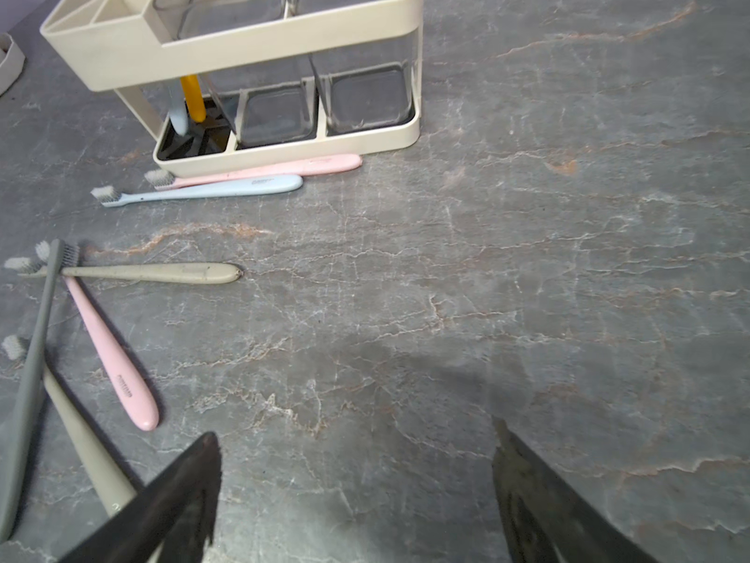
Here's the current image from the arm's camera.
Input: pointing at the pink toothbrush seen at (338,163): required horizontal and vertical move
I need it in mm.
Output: left by 15 millimeters and up by 49 millimeters
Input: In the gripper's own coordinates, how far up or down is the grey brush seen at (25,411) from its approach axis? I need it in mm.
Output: down by 74 millimeters
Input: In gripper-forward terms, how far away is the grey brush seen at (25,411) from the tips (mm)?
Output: about 77 millimeters
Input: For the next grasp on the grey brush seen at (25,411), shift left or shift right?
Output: left
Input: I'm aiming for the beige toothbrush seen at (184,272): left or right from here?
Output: left
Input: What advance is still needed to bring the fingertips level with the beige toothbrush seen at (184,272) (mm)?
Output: about 142 millimeters
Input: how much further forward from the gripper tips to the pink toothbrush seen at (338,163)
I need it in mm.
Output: about 200 millimeters
